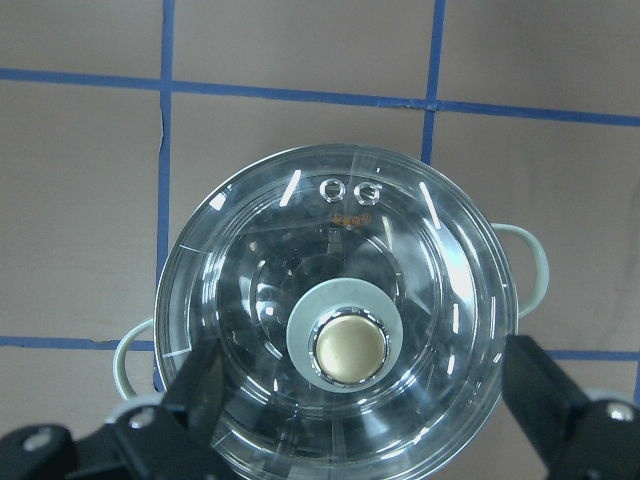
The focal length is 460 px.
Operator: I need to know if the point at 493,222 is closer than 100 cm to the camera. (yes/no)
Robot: yes
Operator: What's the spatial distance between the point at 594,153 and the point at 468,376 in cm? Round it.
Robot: 32 cm
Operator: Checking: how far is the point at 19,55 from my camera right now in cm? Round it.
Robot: 42 cm
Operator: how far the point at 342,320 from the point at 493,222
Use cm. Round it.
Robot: 30 cm
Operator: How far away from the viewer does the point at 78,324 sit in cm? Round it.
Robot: 42 cm
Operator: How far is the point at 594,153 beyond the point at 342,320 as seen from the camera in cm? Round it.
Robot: 25 cm
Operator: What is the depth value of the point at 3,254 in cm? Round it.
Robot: 42 cm
